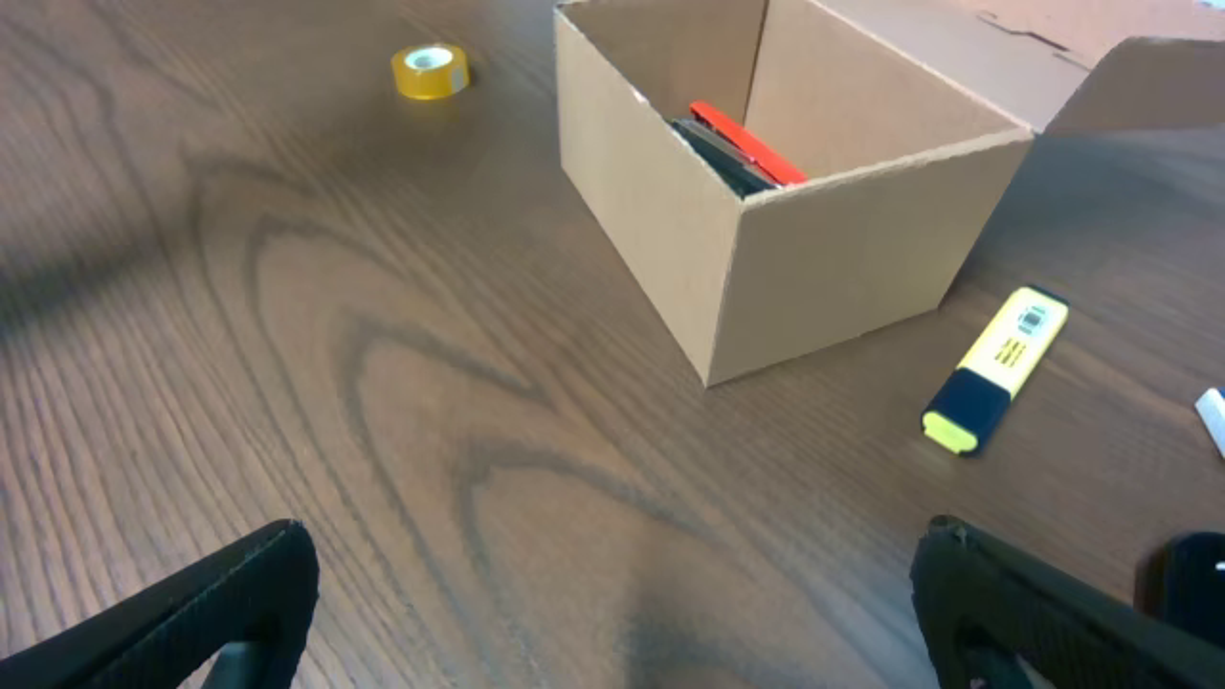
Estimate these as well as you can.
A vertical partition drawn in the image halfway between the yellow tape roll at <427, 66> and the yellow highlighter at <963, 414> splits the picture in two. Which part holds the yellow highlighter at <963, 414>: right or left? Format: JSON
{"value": "right"}
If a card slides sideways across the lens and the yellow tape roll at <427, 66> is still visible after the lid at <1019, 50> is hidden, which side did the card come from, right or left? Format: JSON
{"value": "right"}
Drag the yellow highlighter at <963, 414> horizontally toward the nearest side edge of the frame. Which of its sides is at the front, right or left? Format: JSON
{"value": "right"}
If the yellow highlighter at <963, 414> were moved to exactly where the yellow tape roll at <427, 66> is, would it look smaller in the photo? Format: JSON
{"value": "yes"}
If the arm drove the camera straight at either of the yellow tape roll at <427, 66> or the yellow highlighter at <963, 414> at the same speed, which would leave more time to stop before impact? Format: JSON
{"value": "the yellow tape roll"}
